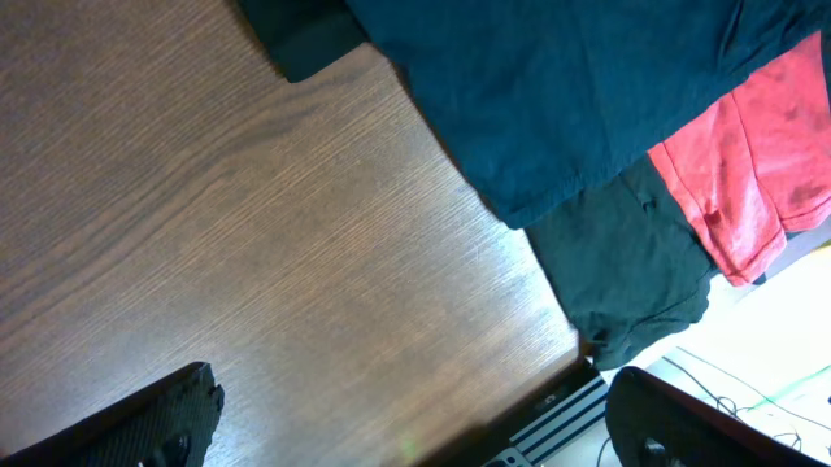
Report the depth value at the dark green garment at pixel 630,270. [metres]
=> 0.342 metres
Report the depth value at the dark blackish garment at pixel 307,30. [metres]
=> 0.222 metres
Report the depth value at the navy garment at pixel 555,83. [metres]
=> 0.259 metres
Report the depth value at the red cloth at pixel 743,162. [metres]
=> 0.315 metres
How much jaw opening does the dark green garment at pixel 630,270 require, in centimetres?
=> 12.0 centimetres
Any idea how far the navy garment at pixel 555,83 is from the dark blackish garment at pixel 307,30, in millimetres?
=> 149 millimetres
